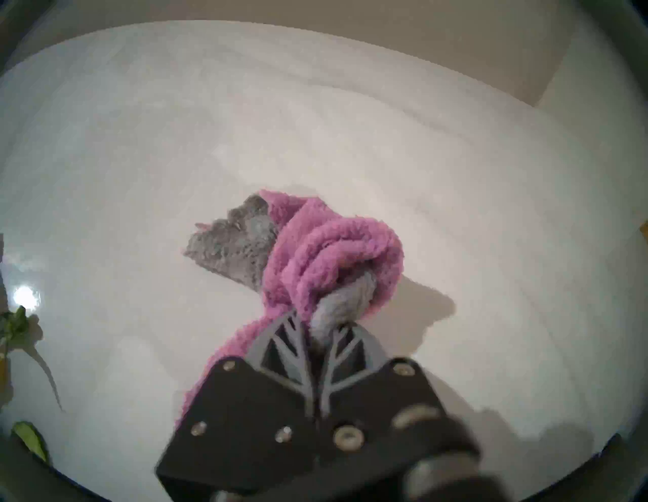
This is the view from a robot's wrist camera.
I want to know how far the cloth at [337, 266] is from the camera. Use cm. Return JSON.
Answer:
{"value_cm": 9.6}
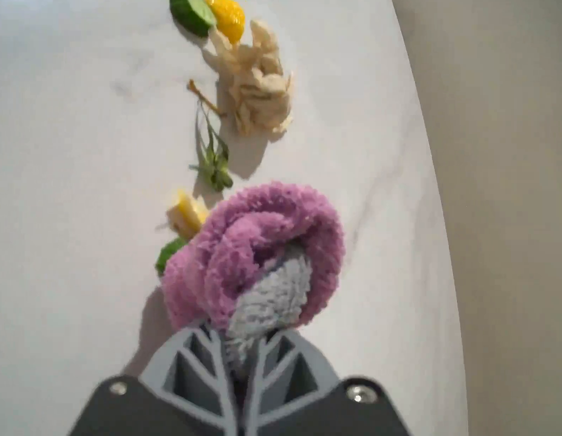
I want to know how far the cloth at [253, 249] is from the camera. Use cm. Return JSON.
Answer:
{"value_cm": 10.2}
